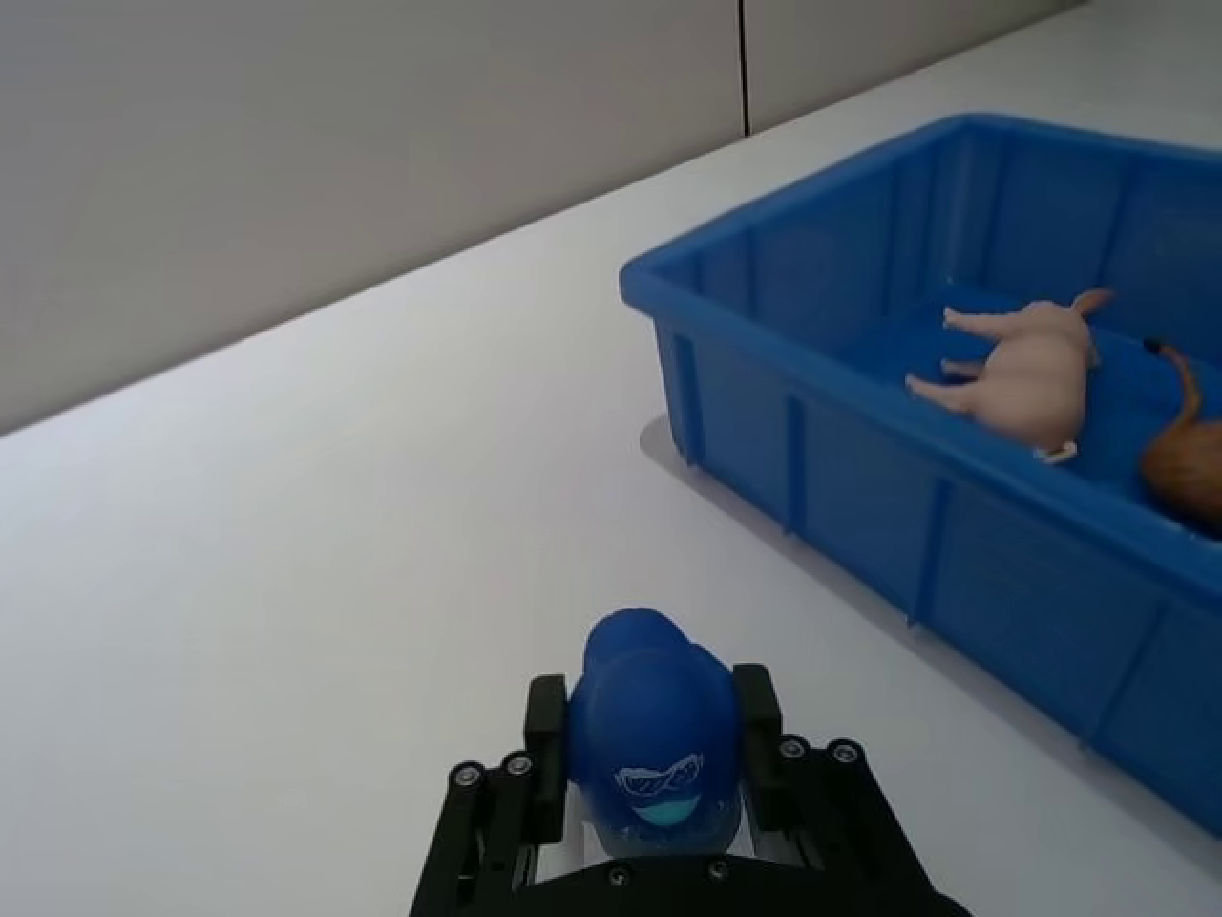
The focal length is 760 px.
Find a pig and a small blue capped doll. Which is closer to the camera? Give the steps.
Pig: pixel (1020, 365), depth ≈ 22.6 cm
Small blue capped doll: pixel (653, 746), depth ≈ 14.3 cm
Compare the depths: 14.3 < 22.6
Closer to the camera: small blue capped doll
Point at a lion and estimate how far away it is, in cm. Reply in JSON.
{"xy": [1188, 467], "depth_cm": 20.1}
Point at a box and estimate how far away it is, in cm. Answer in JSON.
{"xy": [802, 381], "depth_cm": 17.3}
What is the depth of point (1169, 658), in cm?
13.7
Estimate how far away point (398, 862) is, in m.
0.171
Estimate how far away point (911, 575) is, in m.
0.191
